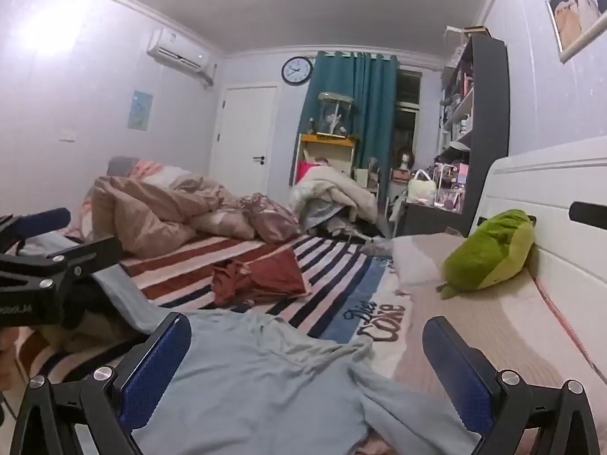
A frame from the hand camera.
Give me the longest visible dimension of the red garment at <272, 278>. Answer in cm. Return JSON.
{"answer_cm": 25.5}
please estimate depth for the green plush
Answer in cm. Return JSON.
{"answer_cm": 60.1}
how far away is the red garment at <272, 278> from the camera in this shot
Answer in cm. Return JSON.
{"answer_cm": 75.6}
